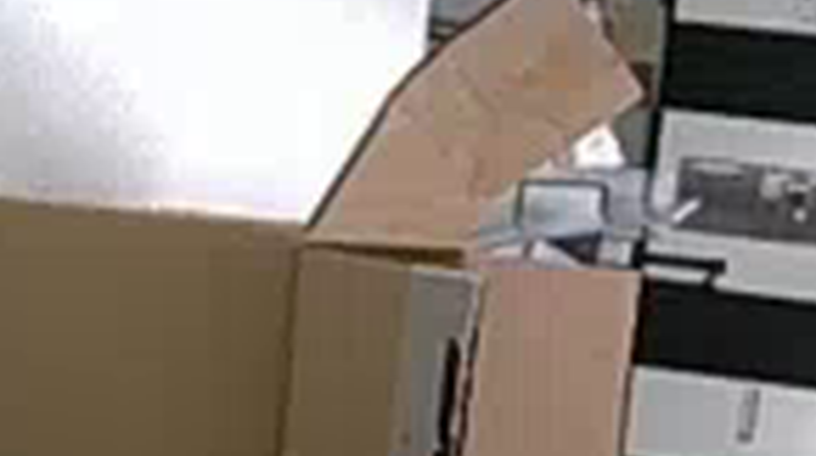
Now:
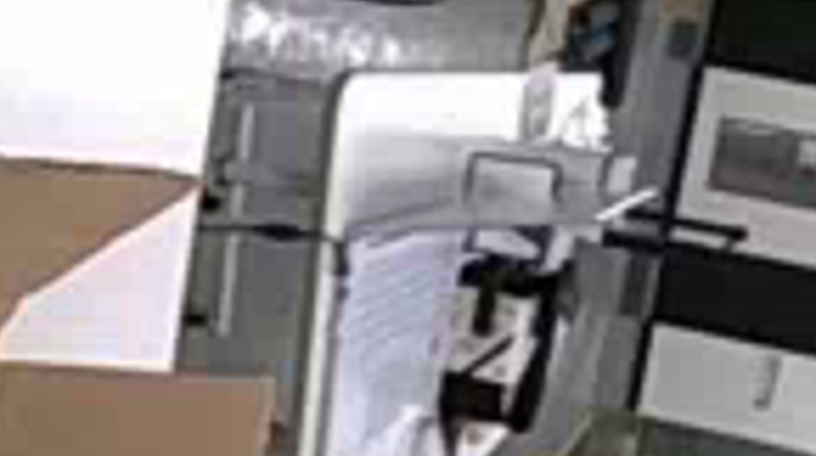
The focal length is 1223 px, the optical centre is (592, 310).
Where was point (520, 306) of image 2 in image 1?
hidden
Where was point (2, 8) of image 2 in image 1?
[308, 12]
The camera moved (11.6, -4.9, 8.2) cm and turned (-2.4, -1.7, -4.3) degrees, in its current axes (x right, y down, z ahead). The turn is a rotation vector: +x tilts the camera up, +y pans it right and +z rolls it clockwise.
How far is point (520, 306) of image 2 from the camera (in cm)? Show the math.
In image 1: hidden, so can't triangulate
Depth: about 146.3 cm
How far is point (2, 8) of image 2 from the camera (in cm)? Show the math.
In image 1: (308, 12)
Lens distortion: small
With the camera's turn undone = (308, 12) rotated by (2.4, 1.7, 4.3) degrees = (368, -60)
Parallax in x = 368 - 2 = 366 px
Pixels from centre = 368 - 592 = -224 px
Depth = (focal length * move right - pixels from centre * move ahead) / parallax = (1223 * 11.6 - (-224) * 8.2) / 366 = (14186.8 - (-1836.8)) / 366 = 16023.6 / 366 = 43.8 cm
